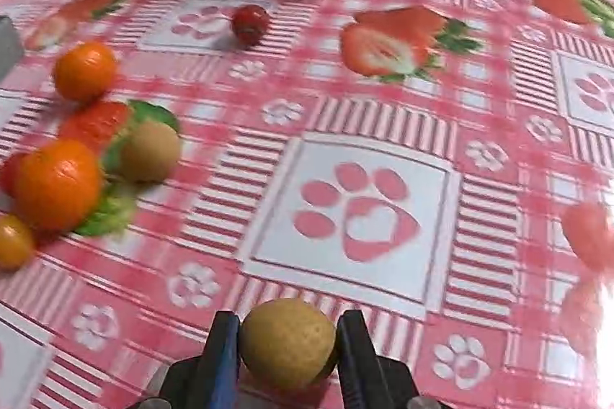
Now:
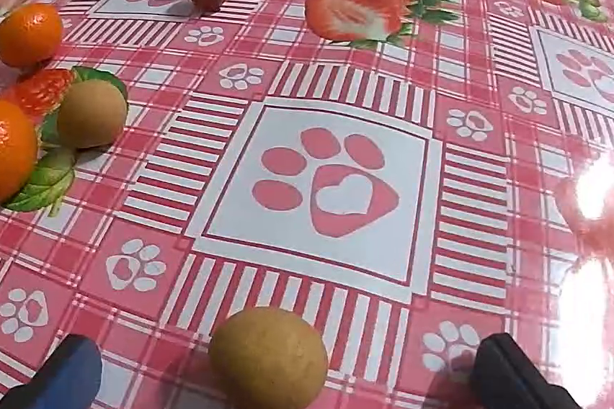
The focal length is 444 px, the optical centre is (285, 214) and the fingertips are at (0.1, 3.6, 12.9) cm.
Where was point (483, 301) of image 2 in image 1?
[490, 318]
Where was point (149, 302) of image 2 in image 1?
[205, 316]
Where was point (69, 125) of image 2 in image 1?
[132, 162]
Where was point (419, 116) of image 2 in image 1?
[441, 148]
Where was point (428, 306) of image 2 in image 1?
[440, 322]
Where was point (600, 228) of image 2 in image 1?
[604, 251]
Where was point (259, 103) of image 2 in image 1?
[298, 138]
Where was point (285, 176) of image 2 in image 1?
[321, 207]
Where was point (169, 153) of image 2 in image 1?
[219, 185]
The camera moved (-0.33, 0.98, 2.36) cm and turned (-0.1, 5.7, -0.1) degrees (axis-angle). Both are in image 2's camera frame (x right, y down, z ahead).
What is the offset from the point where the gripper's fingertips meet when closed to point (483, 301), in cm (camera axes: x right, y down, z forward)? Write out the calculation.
Match in image 1: (490, 318)
Lens distortion: too large to triangulate
Estimated depth ≈ 12.2 cm
Right of the camera ≈ 6.0 cm
Down from the camera ≈ 2.6 cm
From the fingertips = (right, down, depth) - fingertips = (6.0, 2.6, 12.2) - (0.1, 3.6, 12.9) = (5.9, -1.0, -0.7) cm
Between the fingers? no
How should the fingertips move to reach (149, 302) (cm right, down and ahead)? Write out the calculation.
Match in image 1: (205, 316)
Lens distortion: small
Corrected for the turn = (205, 316) rotated by (0.1, -5.7, 0.1) degrees = (158, 317)
Disparity in y = 317 - 302 = 15 px
Pixels from centre = 317 - 214 = 103 px
Depth = (focal length × move down - pixels from centre × move ahead) / disparity = (444 × 0.98 - 103 × 2.36) / 15 = (435.12 - 243.08) / 15 = 192.04 / 15 = 12.8 cm
Right of the camera ≈ -4.1 cm
Down from the camera ≈ 2.7 cm
From the fingertips = (right, down, depth) - fingertips = (-4.1, 2.7, 12.8) - (0.1, 3.6, 12.9) = (-4.2, -0.9, -0.1) cm
Between the fingers? maybe
